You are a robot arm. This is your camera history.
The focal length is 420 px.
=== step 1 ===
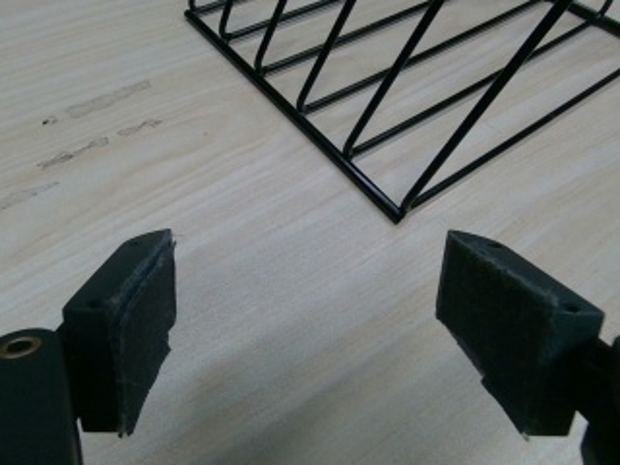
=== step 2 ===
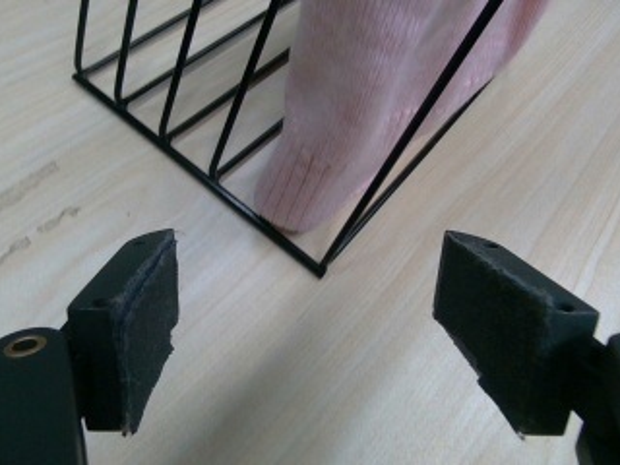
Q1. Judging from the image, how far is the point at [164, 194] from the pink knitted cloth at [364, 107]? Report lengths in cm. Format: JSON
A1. {"answer_cm": 10.4}

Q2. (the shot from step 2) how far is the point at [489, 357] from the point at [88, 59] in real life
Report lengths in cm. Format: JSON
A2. {"answer_cm": 23.7}

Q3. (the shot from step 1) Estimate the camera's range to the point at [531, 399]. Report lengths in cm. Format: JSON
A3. {"answer_cm": 7.6}

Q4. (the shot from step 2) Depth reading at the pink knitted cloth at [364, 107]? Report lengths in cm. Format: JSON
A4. {"answer_cm": 12.8}

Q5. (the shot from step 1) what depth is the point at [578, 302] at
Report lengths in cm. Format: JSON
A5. {"answer_cm": 7.2}

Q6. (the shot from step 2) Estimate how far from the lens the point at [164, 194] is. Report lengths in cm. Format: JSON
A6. {"answer_cm": 18.7}

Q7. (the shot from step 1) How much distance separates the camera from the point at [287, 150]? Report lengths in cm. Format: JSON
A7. {"answer_cm": 18.0}

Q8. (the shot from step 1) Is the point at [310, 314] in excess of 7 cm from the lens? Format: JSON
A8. {"answer": true}

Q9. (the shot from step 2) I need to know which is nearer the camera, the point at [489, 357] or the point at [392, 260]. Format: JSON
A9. {"answer": "point at [489, 357]"}

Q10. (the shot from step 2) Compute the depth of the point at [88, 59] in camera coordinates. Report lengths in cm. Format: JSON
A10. {"answer_cm": 21.9}

